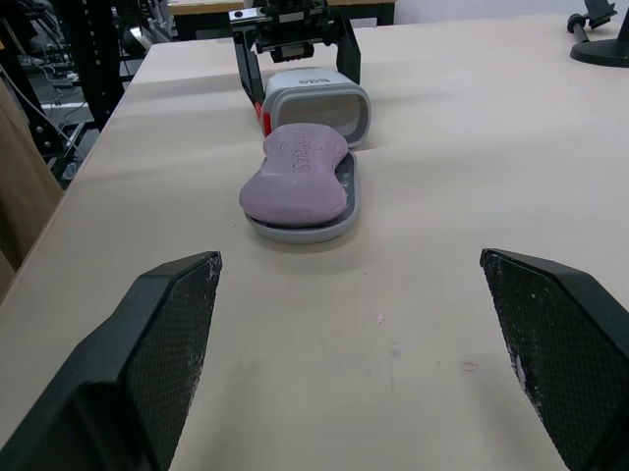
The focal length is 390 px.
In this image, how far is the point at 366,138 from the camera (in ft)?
0.931

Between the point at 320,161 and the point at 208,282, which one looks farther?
the point at 320,161

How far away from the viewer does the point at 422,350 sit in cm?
13.3

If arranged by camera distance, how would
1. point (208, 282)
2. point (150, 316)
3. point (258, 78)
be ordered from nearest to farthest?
1. point (150, 316)
2. point (208, 282)
3. point (258, 78)

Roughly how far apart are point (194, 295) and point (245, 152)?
20.5 cm

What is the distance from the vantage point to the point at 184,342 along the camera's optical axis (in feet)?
0.248

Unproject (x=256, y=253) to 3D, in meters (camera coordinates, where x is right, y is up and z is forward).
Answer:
(-0.029, -0.008, 0.180)

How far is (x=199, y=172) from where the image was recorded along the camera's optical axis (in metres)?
0.250

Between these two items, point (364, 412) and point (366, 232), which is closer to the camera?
point (364, 412)

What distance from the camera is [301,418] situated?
0.375ft

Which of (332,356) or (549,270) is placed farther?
(332,356)

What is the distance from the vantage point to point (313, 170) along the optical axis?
0.188 meters

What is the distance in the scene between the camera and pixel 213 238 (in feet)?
0.623

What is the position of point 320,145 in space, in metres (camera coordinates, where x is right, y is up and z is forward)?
(0.002, 0.049, 0.206)

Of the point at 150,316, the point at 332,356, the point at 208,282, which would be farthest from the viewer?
the point at 332,356

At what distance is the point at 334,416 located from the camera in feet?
0.377

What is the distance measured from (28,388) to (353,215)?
142mm

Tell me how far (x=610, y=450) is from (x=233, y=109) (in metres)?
0.347

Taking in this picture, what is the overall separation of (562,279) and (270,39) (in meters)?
0.289

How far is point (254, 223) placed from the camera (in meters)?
0.183

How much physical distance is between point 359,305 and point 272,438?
0.195ft

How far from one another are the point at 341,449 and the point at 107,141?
0.958 ft

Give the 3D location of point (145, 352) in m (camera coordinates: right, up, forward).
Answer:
(-0.027, -0.018, 0.060)
